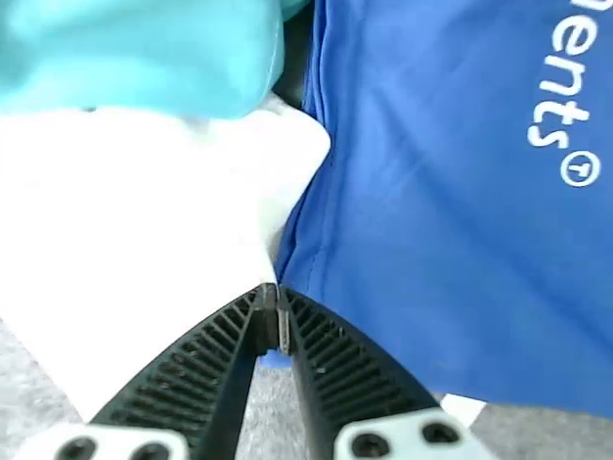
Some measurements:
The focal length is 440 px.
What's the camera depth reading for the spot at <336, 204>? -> ~0.144 metres
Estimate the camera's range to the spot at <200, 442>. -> ~0.074 metres
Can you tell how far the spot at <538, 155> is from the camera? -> ~0.149 metres
